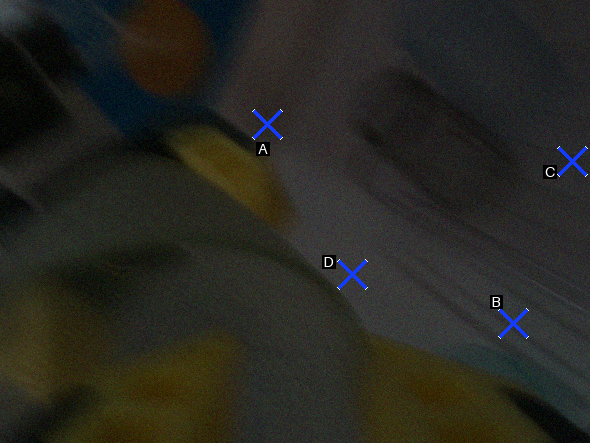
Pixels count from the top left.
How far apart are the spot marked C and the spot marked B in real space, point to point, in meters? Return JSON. {"estimate_m": 0.150}
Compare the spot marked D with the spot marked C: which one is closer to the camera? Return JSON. {"estimate": "spot marked C"}
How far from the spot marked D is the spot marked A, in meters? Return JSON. {"estimate_m": 0.437}
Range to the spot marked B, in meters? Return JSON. {"estimate_m": 0.317}
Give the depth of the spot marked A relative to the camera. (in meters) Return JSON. {"estimate_m": 0.785}
